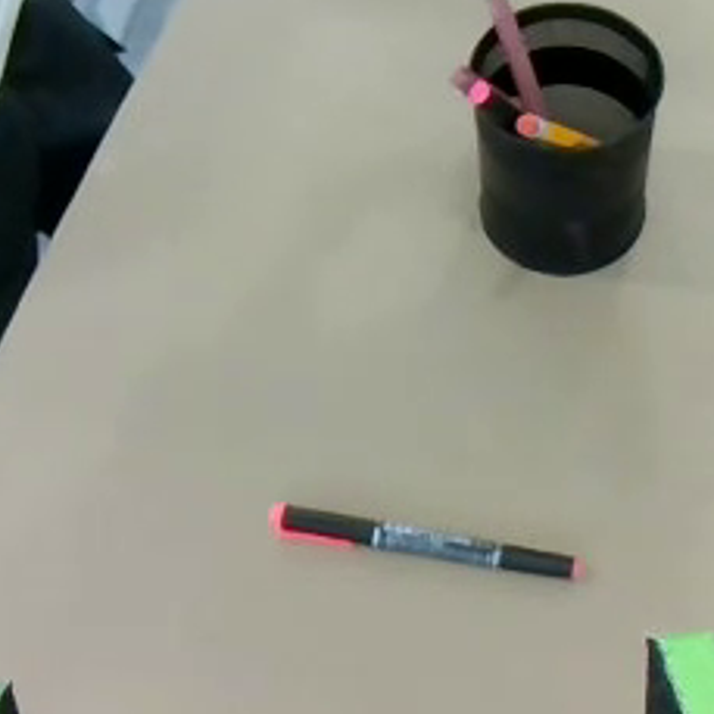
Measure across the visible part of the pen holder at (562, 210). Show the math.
Physical size ≈ 12.5 cm
Edge pixels: (544, 272), (581, 7)
Apparent size = √((581 − 544)² + (272 − 7)²) = 268 px
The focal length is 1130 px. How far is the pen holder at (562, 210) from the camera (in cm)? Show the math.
Depth = focal length × physical size / apparent size = 1130 × 12.5 / 268 = 52.7 cm
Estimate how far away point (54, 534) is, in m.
0.516
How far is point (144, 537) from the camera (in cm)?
50.9
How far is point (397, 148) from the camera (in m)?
0.579
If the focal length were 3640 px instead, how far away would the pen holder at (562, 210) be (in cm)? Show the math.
Depth = focal length × physical size / apparent size = 3640 × 12.5 / 268 = 169.8 cm
